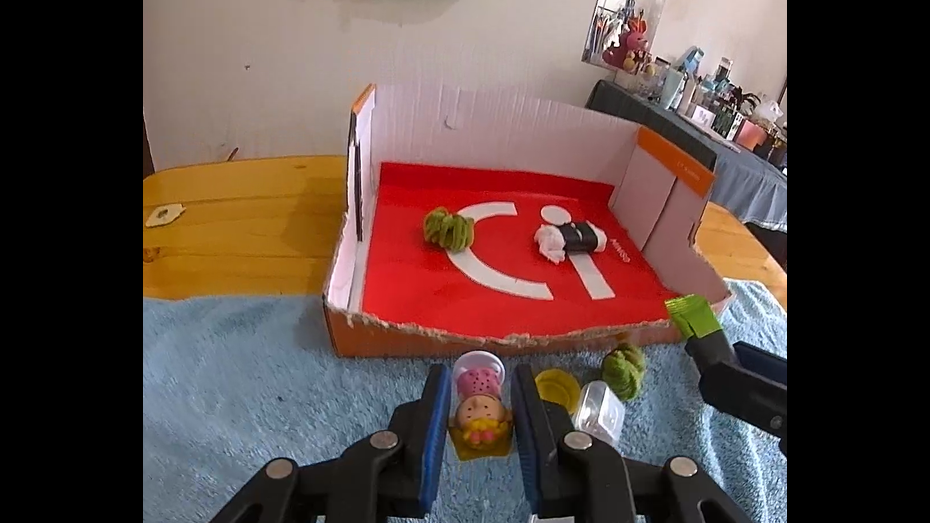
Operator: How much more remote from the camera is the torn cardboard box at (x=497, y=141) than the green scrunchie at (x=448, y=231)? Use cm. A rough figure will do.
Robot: about 6 cm
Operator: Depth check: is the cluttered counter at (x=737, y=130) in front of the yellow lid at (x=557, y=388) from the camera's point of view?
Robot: no
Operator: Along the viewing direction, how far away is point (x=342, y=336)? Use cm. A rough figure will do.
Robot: about 18 cm
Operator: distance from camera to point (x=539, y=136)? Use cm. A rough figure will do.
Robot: about 33 cm
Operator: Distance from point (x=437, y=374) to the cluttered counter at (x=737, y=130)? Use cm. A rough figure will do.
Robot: about 157 cm
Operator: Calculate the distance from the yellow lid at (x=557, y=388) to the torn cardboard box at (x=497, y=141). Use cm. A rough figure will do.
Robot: about 24 cm
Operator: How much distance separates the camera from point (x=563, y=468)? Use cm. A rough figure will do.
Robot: about 7 cm
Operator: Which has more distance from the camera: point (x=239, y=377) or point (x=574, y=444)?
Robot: point (x=239, y=377)
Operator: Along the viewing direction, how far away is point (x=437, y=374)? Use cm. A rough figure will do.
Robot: about 11 cm
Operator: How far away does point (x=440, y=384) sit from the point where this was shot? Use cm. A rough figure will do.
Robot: about 10 cm
